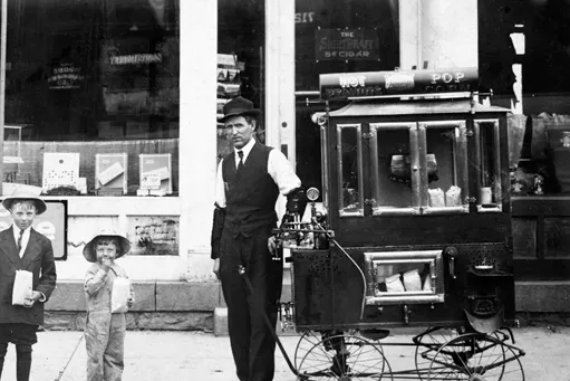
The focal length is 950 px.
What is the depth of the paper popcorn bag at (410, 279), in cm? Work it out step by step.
Edge pixels: (412, 270), (412, 291)
Physical size ≈ 14.5 cm
Size in pixels = 291 - 270 = 21 px
Depth = focal length × physical size / size in pixels = 950 × 14.5 / 21 = 656.0 cm
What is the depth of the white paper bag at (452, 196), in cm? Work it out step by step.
Edge pixels: (453, 185), (453, 206)
Physical size ≈ 14.8 cm
Size in pixels = 206 - 185 = 21 px
Depth = focal length × physical size / size in pixels = 950 × 14.8 / 21 = 669.5 cm
